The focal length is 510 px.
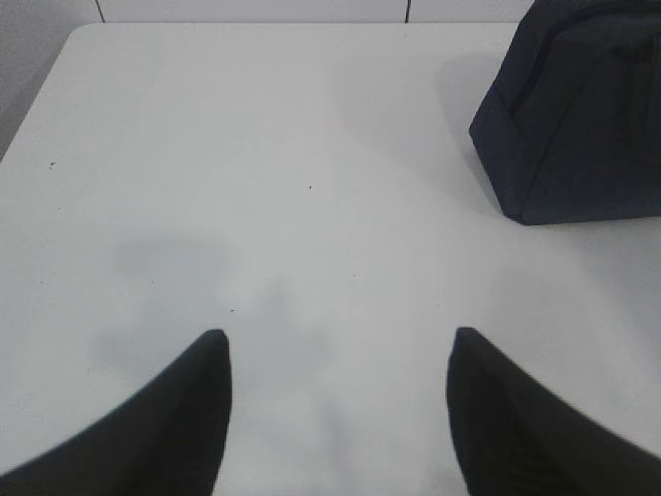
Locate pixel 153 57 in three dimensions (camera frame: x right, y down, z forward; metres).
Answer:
(-0.200, -0.196, 0.576)

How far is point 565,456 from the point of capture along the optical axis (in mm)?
69

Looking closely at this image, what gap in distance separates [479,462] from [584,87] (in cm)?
32.3

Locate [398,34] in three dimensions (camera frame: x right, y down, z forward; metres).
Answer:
(0.083, -0.243, 0.631)

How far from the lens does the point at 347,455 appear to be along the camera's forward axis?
0.318 metres

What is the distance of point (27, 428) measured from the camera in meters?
0.319

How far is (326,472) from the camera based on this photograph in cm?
31.1

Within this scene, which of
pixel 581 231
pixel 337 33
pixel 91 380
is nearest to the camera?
pixel 91 380

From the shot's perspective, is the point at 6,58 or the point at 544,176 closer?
the point at 544,176

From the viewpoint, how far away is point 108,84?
542 mm

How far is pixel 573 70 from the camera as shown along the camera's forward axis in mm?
353

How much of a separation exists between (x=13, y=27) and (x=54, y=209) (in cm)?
30.8

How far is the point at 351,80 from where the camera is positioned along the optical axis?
566 millimetres

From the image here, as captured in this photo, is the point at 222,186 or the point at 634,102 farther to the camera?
the point at 222,186

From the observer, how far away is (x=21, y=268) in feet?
1.290

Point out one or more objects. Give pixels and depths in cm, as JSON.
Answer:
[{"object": "white table", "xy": [259, 155], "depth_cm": 48.2}]

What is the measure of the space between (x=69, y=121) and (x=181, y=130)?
0.110 metres

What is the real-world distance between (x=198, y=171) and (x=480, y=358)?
40.4cm
